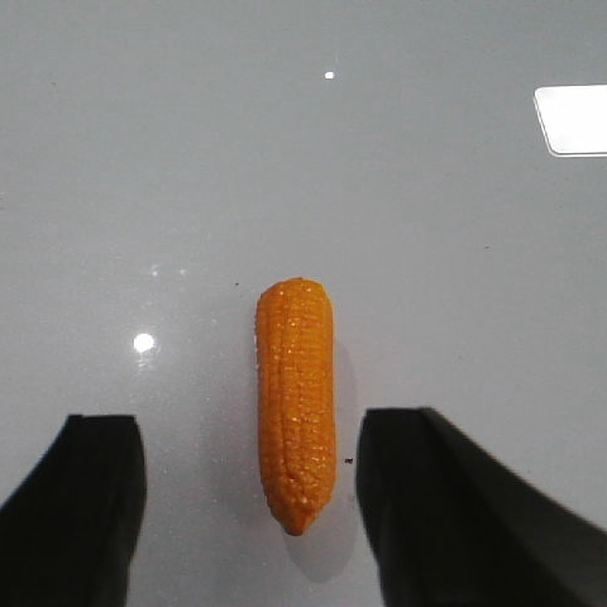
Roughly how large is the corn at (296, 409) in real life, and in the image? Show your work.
Physical size ≈ 13.2 cm
Endpoints: (294, 278), (298, 534)
Apparent size = √((298 − 294)² + (534 − 278)²) = 256 px
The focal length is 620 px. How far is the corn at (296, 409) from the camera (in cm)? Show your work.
Distance = focal length × physical size ÷ apparent size = 620 × 13.2 ÷ 256 = 32.0 cm
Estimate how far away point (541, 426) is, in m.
0.33
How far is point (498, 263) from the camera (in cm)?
39.4
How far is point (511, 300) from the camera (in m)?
0.38
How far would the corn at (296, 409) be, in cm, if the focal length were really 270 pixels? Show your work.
Distance = focal length × physical size ÷ apparent size = 270 × 13.2 ÷ 256 = 13.9 cm
